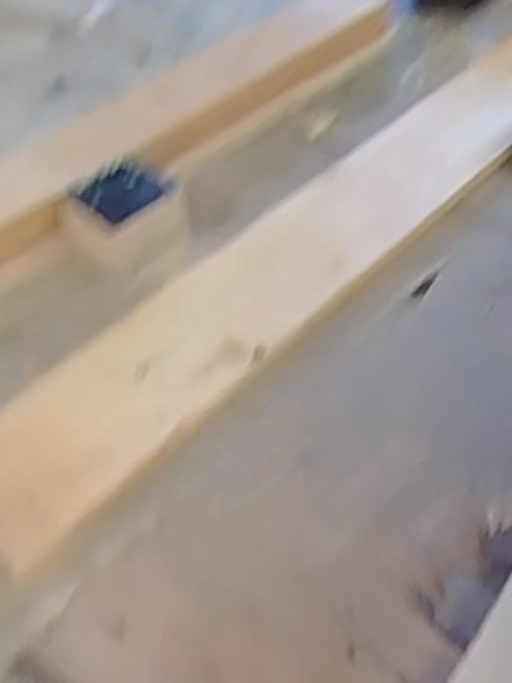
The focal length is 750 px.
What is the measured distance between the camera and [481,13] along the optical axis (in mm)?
1061

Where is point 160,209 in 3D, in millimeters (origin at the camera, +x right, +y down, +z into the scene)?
(-95, -132, 763)

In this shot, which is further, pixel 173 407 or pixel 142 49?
pixel 142 49

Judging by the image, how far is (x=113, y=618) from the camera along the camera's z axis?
550 mm

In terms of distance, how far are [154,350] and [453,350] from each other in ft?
0.919

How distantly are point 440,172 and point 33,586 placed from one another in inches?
23.50

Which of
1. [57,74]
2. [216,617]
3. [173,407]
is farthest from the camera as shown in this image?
[57,74]

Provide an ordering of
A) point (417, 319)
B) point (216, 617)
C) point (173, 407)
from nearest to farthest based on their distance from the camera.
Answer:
point (216, 617) → point (173, 407) → point (417, 319)

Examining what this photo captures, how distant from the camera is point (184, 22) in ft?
3.750

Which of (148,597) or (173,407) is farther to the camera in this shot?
(173,407)

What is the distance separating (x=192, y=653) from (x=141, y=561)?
0.279 feet

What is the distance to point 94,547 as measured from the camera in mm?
587

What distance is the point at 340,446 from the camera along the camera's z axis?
0.627m

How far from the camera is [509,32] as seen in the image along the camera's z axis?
1.038m

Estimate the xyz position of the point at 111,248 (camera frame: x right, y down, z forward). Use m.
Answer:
(-0.142, -0.091, 0.749)

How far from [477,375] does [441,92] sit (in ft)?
1.425

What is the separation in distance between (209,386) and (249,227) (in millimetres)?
198

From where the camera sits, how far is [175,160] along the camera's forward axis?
0.892m

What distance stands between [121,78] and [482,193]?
0.601 metres

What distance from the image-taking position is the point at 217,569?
1.868ft

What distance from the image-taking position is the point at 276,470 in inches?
24.36

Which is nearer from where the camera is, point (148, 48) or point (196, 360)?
point (196, 360)

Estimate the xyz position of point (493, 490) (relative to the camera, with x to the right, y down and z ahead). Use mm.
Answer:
(193, 121, 595)
